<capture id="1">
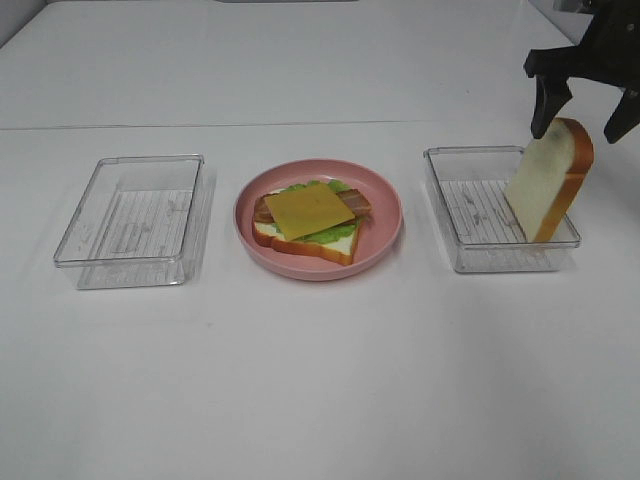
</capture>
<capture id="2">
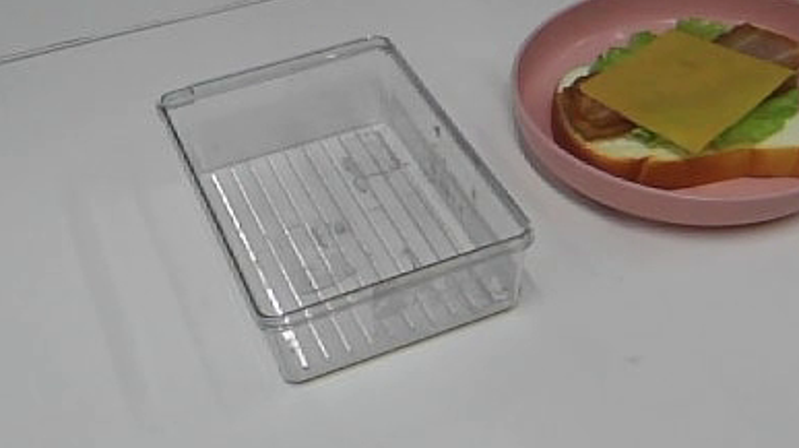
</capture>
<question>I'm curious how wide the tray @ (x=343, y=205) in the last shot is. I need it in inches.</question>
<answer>Around 5.4 inches, I'd say.</answer>
